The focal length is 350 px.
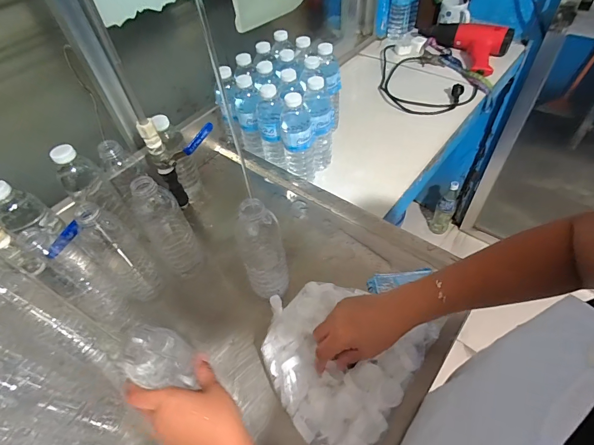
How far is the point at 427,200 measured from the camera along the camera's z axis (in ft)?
5.534

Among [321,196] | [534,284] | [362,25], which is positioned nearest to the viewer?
[534,284]

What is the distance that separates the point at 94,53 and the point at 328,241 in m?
0.479

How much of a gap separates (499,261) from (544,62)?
1012 mm

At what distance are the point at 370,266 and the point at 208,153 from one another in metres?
0.438

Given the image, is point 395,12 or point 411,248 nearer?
point 411,248

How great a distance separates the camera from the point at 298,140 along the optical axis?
0.654 metres

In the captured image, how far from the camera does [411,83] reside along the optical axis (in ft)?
3.132

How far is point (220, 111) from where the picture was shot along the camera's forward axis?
73.6 centimetres

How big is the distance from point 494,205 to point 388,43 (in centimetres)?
103.8

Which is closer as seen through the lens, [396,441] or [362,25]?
[396,441]

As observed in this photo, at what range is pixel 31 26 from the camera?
66.9 cm

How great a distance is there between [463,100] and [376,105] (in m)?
0.225

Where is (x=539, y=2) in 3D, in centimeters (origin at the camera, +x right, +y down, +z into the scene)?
(69.5, -63.0, 99.0)

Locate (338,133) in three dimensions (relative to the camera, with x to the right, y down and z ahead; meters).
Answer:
(0.102, -0.219, 0.843)

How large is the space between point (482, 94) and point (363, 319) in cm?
78.8

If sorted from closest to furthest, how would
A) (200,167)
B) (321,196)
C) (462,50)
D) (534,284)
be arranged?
(534,284)
(321,196)
(200,167)
(462,50)

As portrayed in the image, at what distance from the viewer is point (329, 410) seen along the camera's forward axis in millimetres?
422

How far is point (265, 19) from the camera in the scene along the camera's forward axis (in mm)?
771

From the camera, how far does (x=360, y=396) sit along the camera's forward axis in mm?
425

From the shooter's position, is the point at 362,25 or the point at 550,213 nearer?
the point at 362,25

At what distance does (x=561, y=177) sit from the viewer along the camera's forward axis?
1.802 metres

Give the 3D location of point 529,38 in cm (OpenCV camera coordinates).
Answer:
(68.4, -54.3, 101.6)
